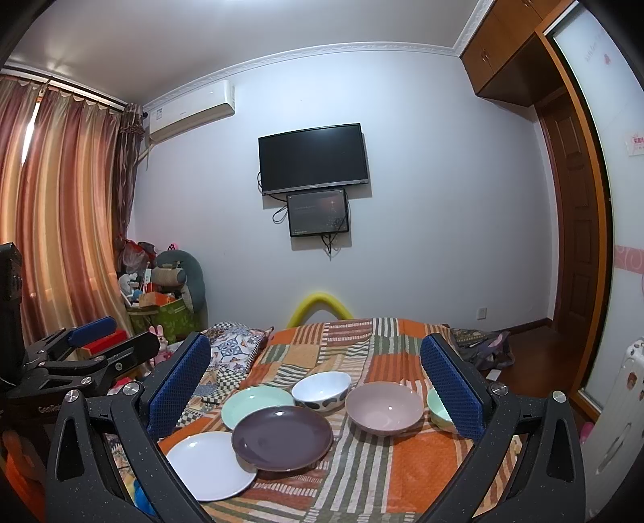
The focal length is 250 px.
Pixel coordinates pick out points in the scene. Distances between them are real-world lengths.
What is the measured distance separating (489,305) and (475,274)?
30.9 centimetres

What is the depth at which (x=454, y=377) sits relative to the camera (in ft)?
0.262

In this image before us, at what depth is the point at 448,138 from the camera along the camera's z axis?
4.893 feet

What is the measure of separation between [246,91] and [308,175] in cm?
98.3

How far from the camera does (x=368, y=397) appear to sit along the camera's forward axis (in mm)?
475

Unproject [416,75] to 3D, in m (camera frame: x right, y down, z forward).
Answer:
(0.818, -1.558, 1.437)

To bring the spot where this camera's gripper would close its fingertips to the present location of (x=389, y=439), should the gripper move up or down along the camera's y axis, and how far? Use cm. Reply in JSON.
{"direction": "down", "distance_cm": 28.2}

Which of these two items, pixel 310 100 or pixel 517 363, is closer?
pixel 517 363

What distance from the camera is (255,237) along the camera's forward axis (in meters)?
1.763

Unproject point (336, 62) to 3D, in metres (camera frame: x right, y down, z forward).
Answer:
(0.170, -1.661, 1.503)

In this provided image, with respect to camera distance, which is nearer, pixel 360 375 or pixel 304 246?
pixel 360 375

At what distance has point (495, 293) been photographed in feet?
5.241

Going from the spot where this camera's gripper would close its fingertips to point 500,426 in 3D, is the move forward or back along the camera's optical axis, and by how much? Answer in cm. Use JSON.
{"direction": "back", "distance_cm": 8.2}

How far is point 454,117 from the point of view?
1.456 meters

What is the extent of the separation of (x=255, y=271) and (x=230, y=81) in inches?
66.33

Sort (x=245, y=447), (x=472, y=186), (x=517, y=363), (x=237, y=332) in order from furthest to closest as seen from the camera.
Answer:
(x=472, y=186) > (x=517, y=363) > (x=237, y=332) > (x=245, y=447)

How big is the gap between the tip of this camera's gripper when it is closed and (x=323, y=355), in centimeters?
80.6

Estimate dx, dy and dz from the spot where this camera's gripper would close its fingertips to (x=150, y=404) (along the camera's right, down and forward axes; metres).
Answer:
(-0.058, 0.011, -0.067)

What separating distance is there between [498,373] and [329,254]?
146.1cm

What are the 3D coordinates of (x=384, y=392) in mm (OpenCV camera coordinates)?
(151, 273, 479)

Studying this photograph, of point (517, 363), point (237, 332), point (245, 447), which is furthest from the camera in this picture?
point (517, 363)

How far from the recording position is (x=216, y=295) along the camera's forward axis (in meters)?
1.856

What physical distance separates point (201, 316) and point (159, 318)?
0.475m

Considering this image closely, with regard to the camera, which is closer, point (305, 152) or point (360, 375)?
point (360, 375)

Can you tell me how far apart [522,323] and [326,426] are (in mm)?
2175

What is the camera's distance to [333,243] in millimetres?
1699

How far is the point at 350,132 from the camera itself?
4.970 ft
